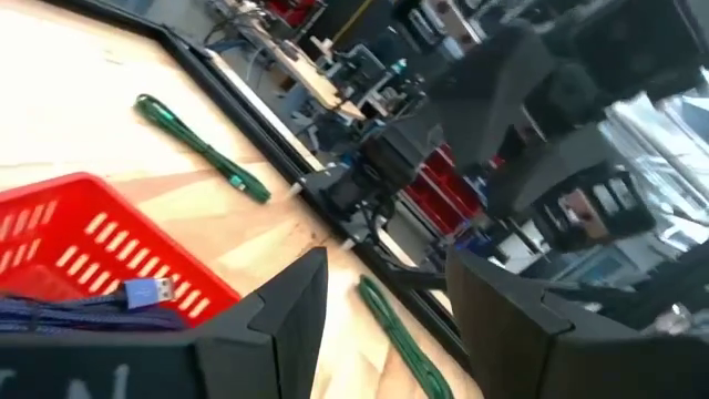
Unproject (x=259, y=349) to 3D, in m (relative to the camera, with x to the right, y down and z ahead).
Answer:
(-0.014, 0.021, 0.052)

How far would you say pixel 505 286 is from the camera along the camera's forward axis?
0.077m

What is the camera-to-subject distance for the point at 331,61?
2123mm

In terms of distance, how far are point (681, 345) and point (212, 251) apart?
0.307 meters

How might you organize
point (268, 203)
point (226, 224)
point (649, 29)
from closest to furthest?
point (649, 29)
point (226, 224)
point (268, 203)

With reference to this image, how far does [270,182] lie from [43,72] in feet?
0.808

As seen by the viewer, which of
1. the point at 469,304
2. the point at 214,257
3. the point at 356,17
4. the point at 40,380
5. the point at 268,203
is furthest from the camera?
the point at 356,17

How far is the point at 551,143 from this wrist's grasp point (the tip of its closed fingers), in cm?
12.3

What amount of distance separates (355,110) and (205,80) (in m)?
1.682

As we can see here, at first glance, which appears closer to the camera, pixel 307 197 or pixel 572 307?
pixel 572 307

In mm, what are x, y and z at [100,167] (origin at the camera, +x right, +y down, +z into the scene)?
(-197, -27, 273)

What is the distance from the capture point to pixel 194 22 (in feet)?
11.450

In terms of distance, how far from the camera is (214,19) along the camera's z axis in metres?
3.794

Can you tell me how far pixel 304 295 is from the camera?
7.4 centimetres

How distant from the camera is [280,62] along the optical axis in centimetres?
168.7

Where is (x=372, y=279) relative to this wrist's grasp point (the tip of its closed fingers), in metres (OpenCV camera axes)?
(0.011, 0.088, 0.387)

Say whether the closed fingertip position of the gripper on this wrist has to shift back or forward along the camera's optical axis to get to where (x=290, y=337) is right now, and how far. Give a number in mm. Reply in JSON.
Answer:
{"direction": "back", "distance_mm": 43}

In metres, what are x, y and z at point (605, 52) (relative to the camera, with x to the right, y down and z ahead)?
(0.125, -0.076, 0.179)

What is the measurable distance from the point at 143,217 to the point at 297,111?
189.1cm

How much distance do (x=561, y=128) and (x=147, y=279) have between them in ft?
0.741

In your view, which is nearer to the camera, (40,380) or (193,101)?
(40,380)

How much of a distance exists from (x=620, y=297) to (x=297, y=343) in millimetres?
512

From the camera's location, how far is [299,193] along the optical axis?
51.3 cm

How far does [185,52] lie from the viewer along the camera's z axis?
532 millimetres

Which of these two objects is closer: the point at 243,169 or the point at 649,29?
the point at 649,29

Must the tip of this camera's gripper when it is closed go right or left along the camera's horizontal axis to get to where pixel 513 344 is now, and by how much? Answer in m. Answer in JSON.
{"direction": "right", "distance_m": 0.021}

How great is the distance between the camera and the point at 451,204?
12.445ft
